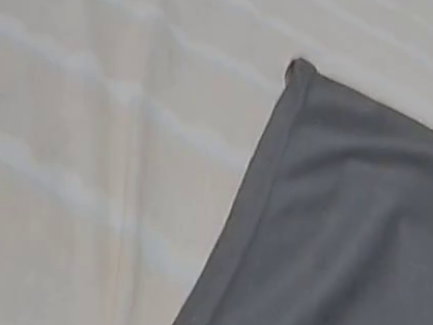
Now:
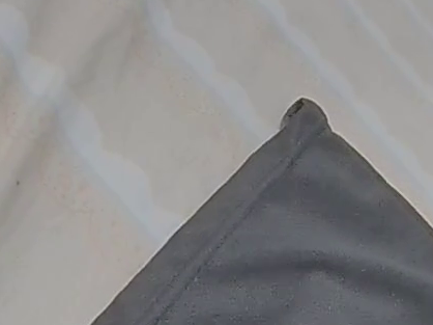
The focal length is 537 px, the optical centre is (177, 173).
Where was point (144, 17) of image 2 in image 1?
[168, 36]
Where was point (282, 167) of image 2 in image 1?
[299, 103]
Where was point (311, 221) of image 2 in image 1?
[332, 132]
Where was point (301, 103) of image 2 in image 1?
[294, 61]
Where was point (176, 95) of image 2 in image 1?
[211, 79]
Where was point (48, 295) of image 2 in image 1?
[191, 214]
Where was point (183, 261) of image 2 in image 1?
[264, 173]
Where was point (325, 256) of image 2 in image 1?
[350, 150]
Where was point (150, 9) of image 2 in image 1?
[169, 30]
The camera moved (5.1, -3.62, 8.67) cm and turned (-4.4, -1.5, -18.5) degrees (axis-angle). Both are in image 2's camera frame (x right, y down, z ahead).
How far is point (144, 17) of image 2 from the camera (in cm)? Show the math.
In image 1: (168, 36)
Lens distortion: small
Corrected for the turn = (168, 36) rotated by (4.4, 1.5, 18.5) degrees = (233, -2)
Disparity in x = 233 - 144 = 89 px
Pixels from centre = 233 - 177 = 56 px
Depth = (focal length * move right - pixels from centre * move ahead) / disparity = (537 * 5.1 - 56 * 8.67) / 89 = (2738.7 - 485.52) / 89 = 2253.18 / 89 = 25.3 cm
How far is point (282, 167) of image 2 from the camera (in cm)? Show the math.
In image 1: (299, 103)
Lens distortion: small
Corrected for the turn = (299, 103) rotated by (4.4, 1.5, 18.5) degrees = (338, 106)
Disparity in y = 106 - 167 = -61 px
Pixels from centre = 106 - 173 = -67 px
Depth = (focal length * move down - pixels from centre * move ahead) / disparity = (537 * (-3.62) - (-67) * 8.67) / (-61) = (-1943.94 - (-580.89)) / (-61) = -1363.05 / (-61) = 22.3 cm
